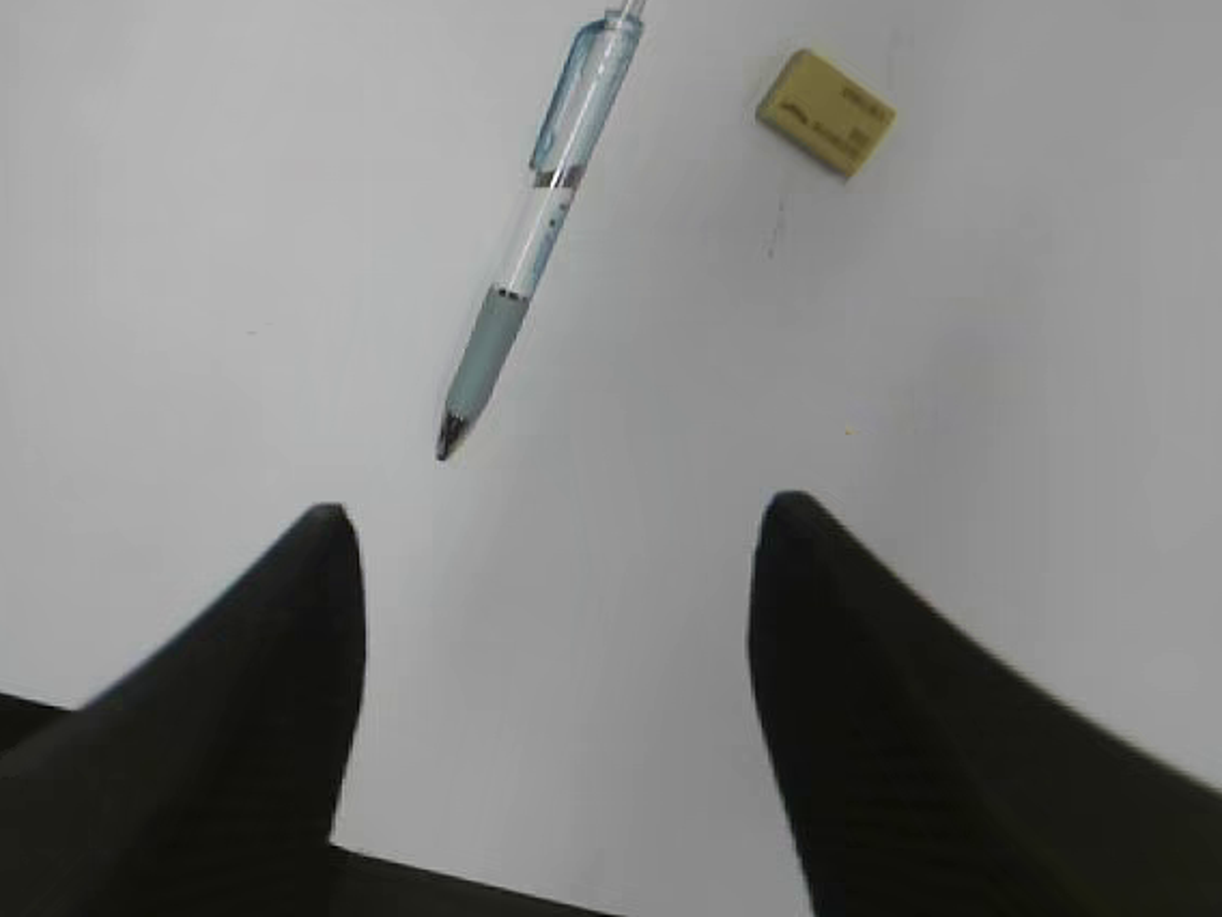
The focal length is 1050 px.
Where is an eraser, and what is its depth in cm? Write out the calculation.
Pixel: (831, 115)
Opposite edges: (778, 80), (876, 146)
Span in the image = sqrt((876 - 778)**2 + (146 - 80)**2) = 118 px
True span ~ 3.4 cm
Depth = focal length * true span / span in the image = 1050 * 3.4 / 118 = 30.3 cm
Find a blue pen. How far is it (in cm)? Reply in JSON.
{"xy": [605, 44], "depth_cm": 28.5}
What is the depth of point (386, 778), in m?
0.34
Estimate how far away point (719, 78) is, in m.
0.30
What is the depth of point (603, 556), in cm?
32.8
